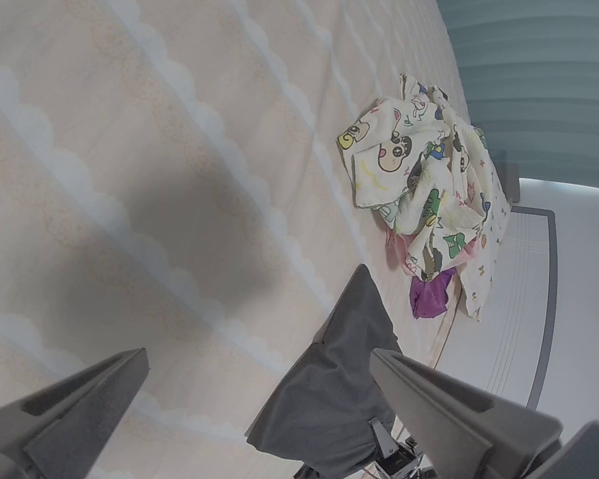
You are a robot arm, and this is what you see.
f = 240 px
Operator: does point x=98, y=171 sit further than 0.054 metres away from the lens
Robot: yes
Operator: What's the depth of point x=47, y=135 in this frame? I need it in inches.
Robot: The depth is 2.6 inches.
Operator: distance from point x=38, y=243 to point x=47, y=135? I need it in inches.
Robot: About 2.0 inches apart.
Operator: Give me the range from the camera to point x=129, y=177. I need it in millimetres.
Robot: Close to 99 millimetres.
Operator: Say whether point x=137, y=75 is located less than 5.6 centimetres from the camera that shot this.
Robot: no
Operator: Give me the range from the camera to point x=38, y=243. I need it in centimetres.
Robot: 7.0 centimetres, roughly.
